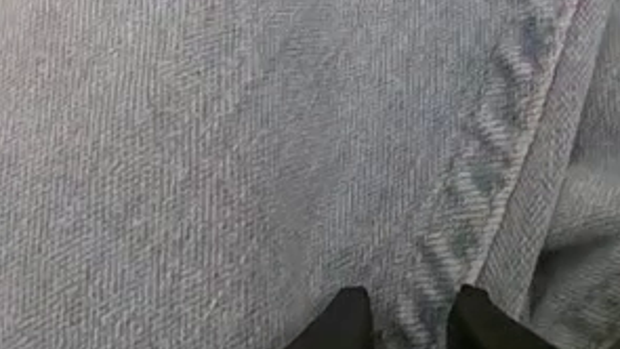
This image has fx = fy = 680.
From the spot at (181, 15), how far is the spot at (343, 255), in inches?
2.0 in.
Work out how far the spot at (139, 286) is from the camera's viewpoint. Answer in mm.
107 mm.
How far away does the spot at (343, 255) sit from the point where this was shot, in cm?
10.7 cm.
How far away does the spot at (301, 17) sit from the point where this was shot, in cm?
11.8 cm.
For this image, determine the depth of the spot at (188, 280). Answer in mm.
108 mm.
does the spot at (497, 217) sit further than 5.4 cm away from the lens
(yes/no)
Yes.
